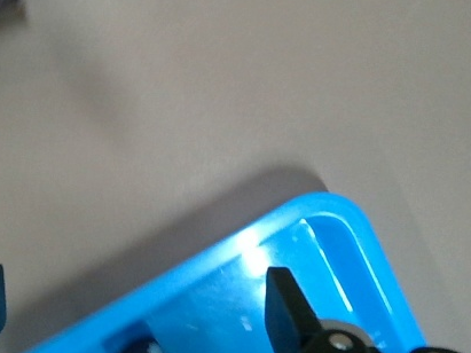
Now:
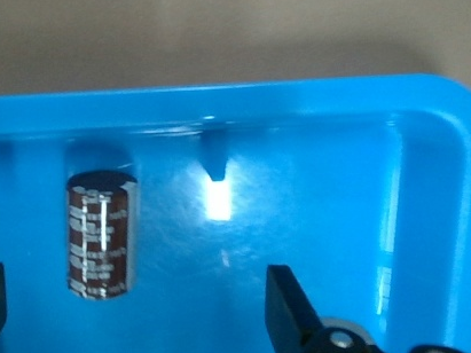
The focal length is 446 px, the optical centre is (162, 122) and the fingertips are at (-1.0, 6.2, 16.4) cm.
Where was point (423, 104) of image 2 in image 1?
[314, 211]
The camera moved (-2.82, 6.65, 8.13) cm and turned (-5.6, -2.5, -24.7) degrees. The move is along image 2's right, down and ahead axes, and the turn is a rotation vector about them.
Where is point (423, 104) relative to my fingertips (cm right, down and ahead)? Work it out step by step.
Match in image 1: (314, 211)
Lens distortion: small
Without the rotation = (314, 211) rotated by (5.6, 2.5, 24.7) degrees = (290, 227)
Parallax in x = 290 - 423 = -133 px
Pixels from centre = 290 - 162 = 128 px
Depth = (focal length * move right - pixels from centre * move ahead) / parallax = (446 * (-2.82) - 128 * 8.13) / (-133) = (-1257.72 - 1040.64) / (-133) = -2298.36 / (-133) = 17.3 cm
Right of the camera = (x - centre x) * depth / focal length = (423 - 162) * 17.3 / 446 = 10.1 cm
Down from the camera = (y - centre y) * depth / focal length = (104 - 122) * 17.3 / 446 = -0.7 cm
Offset = (right, down, depth) - fingertips = (10.1, -0.7, 17.3) - (-1.0, 6.2, 16.4) = (11.1, -6.9, 0.9) cm
Between the fingers? no
